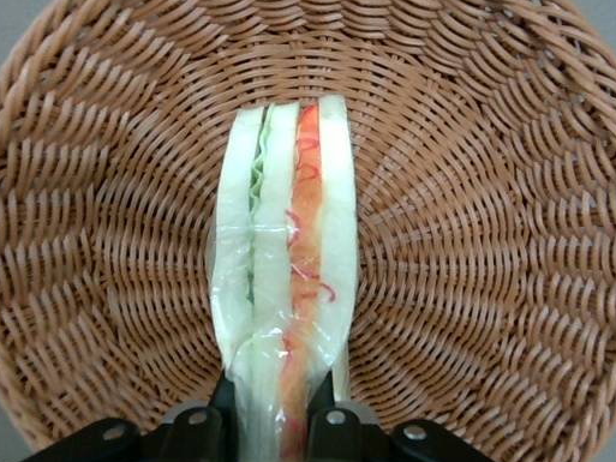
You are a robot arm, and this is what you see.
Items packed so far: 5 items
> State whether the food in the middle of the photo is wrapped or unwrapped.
It is wrapped in clear plastic.
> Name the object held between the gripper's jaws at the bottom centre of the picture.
It is a sandwich.
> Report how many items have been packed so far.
5 items have been packed so far.
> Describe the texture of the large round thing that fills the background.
Woven wicker
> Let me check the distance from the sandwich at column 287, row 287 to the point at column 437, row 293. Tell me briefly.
10.9cm or so.
